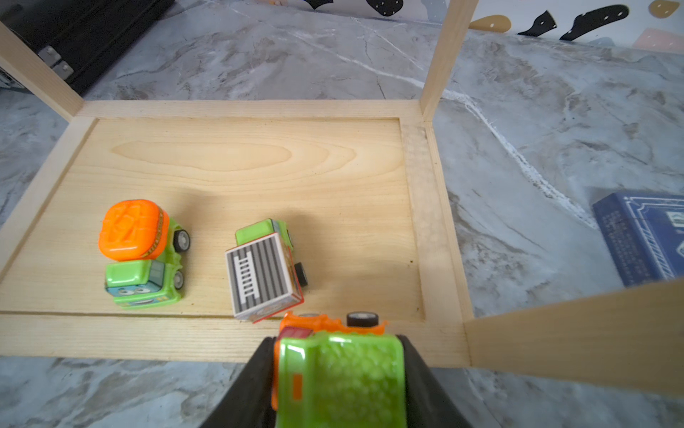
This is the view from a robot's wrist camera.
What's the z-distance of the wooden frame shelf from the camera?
0.168 m.

